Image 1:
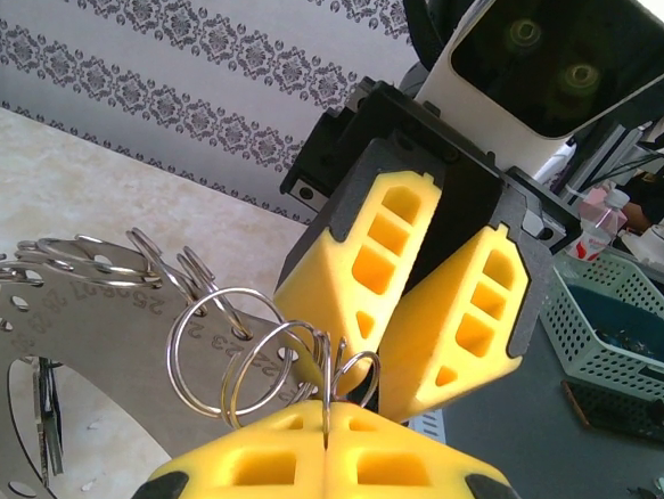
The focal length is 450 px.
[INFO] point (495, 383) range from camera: 609 mm
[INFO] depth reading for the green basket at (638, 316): 811 mm
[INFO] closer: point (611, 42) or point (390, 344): Point (611, 42)
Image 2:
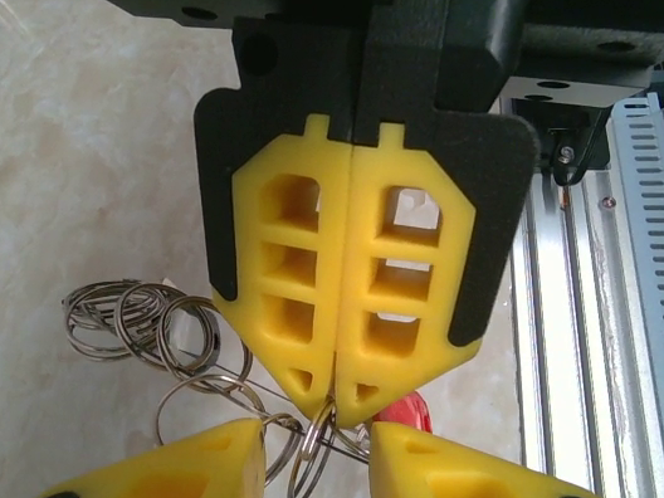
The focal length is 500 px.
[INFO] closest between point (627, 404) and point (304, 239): Point (304, 239)
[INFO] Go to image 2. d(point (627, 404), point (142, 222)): 411 mm
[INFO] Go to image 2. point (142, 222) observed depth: 443 mm
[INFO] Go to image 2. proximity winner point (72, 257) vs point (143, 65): Point (72, 257)
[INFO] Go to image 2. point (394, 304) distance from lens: 87 mm
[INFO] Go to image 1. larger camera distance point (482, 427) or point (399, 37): Point (399, 37)
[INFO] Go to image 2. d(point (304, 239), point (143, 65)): 510 mm
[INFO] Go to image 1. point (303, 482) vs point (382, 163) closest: Point (303, 482)
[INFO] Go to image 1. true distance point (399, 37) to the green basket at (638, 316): 646 mm
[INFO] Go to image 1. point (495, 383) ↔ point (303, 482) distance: 611 mm
